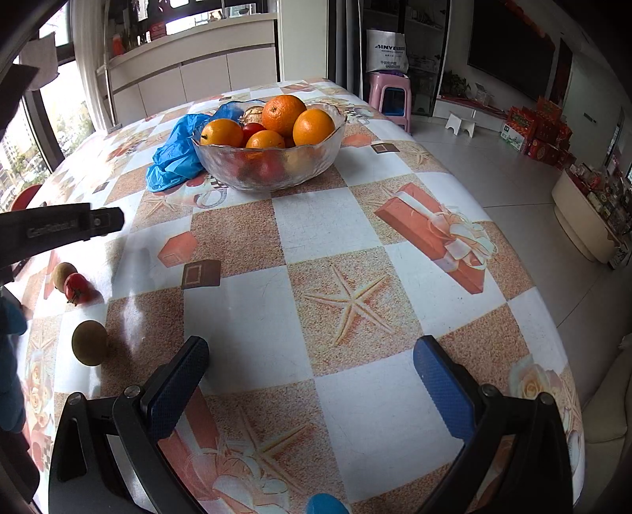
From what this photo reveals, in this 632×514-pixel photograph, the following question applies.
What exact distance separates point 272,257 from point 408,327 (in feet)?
0.288

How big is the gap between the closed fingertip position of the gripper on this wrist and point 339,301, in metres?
0.024

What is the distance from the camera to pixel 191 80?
98.1 cm

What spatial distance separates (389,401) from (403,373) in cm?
1.5

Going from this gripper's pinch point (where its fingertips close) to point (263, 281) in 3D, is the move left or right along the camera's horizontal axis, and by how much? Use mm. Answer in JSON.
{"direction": "left", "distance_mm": 28}

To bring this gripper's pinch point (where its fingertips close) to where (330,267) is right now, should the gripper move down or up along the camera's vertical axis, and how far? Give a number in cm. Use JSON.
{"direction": "up", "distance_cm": 3.8}

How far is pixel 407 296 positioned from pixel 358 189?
0.098m

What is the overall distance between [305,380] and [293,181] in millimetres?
131

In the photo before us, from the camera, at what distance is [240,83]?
110.3 centimetres

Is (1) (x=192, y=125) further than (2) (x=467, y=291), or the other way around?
(1) (x=192, y=125)

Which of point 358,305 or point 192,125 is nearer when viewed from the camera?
point 358,305

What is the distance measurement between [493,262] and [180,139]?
0.290m

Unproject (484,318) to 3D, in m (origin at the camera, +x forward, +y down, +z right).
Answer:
(0.115, 0.029, 0.103)

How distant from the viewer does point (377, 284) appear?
0.133 meters

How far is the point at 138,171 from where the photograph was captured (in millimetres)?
225

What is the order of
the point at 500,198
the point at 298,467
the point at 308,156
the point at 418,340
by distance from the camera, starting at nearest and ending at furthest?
the point at 298,467, the point at 418,340, the point at 308,156, the point at 500,198

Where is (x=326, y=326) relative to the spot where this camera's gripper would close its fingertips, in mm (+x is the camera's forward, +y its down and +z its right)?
(-9, -8, 7)

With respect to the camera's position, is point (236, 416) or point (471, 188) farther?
point (471, 188)

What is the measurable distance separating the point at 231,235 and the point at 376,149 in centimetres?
16.7

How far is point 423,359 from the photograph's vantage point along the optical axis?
0.320ft

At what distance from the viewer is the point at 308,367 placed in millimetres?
108

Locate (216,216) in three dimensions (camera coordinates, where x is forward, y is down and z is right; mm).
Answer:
(170, -41, -70)

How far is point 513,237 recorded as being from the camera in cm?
93.5

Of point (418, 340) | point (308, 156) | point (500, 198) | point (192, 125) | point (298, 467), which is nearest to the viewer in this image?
point (298, 467)

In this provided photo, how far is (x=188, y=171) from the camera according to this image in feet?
0.633

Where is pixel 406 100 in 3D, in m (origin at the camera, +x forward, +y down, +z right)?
(1.262, -1.155, 0.657)

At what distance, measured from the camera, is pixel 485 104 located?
164.4 centimetres
